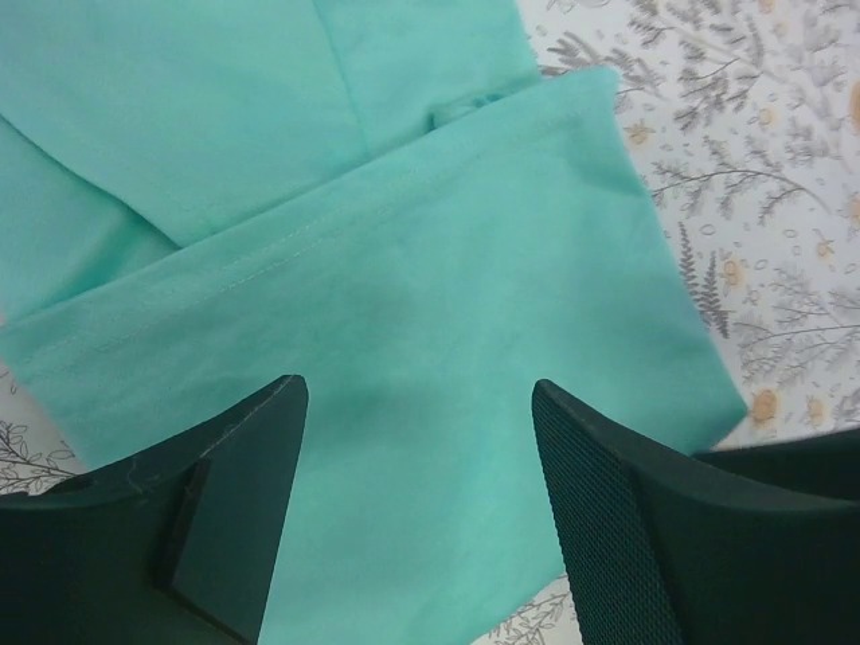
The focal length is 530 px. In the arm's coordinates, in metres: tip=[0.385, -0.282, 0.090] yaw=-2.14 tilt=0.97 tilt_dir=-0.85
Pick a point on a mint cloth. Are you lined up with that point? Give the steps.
Mint cloth: pixel (491, 258)
Where the gripper would land if it went straight down: (366, 380)
Offset right in the image ≈ 0.051 m
Offset up in the image ≈ 0.048 m
Image right, in the arm's axes = (cos(yaw), sin(yaw)) = (cos(-2.14), sin(-2.14)) = (-0.539, -0.842)
Image up, in the arm's axes = (-sin(yaw), cos(yaw)) = (0.842, -0.539)
Move = offset right * image right + offset up * image up = 0.051 * (-0.539, -0.842) + 0.048 * (0.842, -0.539) = (0.013, -0.069) m
Goal = tip + move = (0.385, -0.282) + (0.013, -0.069) = (0.398, -0.351) m
Length of the move = sqrt(0.013^2 + (-0.069)^2) = 0.070 m
Lined up (within 0.02 m)? 0.070 >= 0.02, so no
